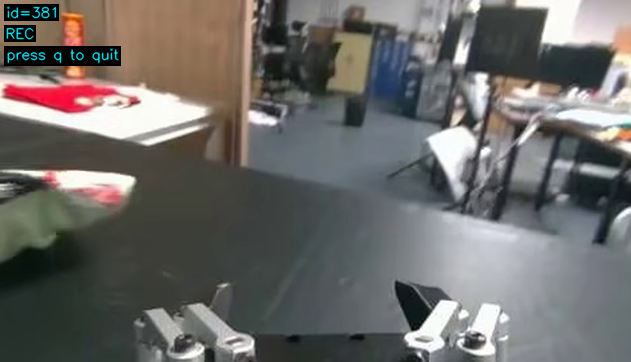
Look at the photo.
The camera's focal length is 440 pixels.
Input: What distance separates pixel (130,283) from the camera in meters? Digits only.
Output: 0.392
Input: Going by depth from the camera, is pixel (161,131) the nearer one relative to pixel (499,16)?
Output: Yes.
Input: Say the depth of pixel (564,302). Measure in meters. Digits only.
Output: 0.457
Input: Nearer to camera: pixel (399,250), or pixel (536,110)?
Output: pixel (399,250)
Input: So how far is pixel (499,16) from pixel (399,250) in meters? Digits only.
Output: 1.939
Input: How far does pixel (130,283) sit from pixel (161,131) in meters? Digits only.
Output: 0.722
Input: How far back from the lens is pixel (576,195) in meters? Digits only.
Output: 3.646
